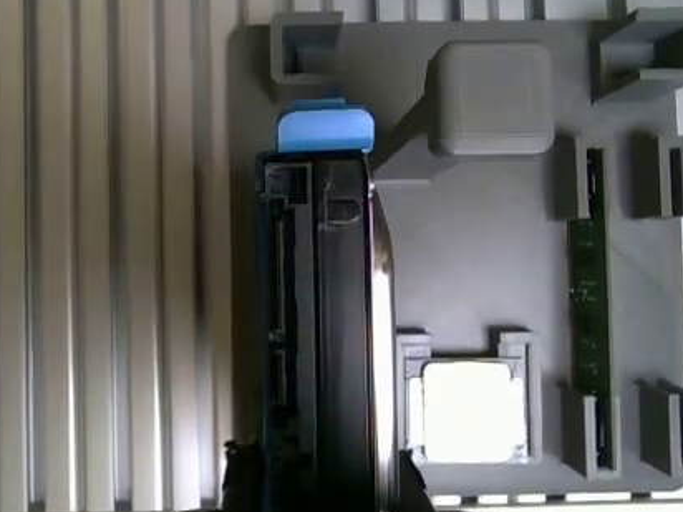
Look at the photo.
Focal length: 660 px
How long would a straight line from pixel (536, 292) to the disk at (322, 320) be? 209 mm.
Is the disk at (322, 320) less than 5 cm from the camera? Nope.
